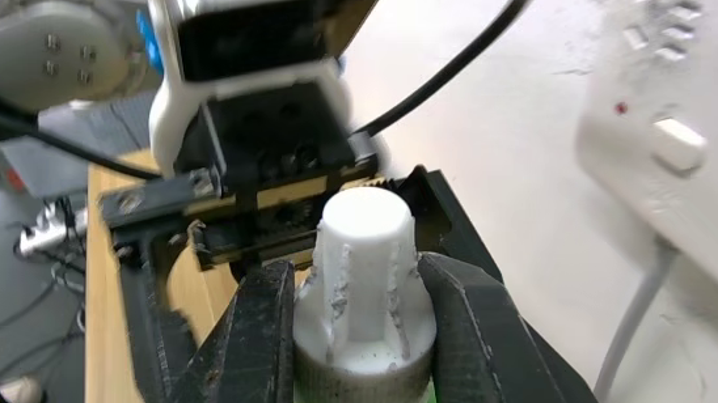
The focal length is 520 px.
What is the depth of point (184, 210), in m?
0.13
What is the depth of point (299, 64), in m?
0.14
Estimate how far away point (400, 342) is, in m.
0.08
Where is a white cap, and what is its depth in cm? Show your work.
Location: (363, 326)
Endpoints: (295, 314), (433, 314)
Size in the image = 433 − 295 = 138 px
Actual size ≈ 2.3 cm
Distance = focal length × actual size ÷ size in the image = 520 × 2.3 ÷ 138 = 8.7 cm
